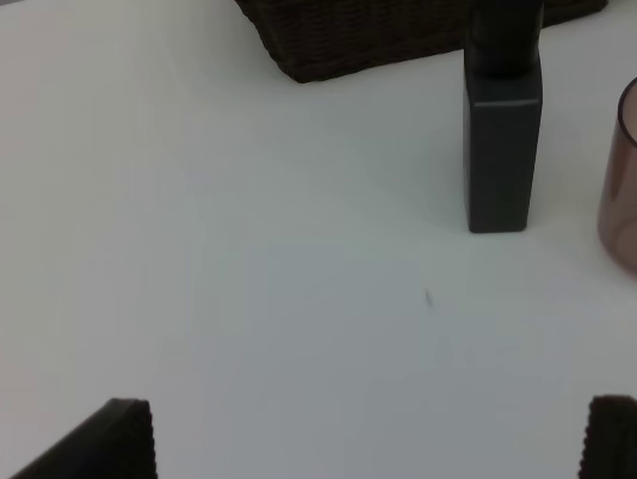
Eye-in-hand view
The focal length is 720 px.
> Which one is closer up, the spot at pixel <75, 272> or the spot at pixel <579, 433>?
The spot at pixel <579, 433>
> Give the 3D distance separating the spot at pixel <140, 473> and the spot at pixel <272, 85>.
43.7 cm
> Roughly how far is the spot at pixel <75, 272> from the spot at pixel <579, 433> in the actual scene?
29.8 cm
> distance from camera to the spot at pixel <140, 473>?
10.6 cm
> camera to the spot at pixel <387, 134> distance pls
47.9 cm
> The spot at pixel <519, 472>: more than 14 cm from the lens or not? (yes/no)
Yes
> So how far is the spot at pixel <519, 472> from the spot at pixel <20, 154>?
38.2 cm
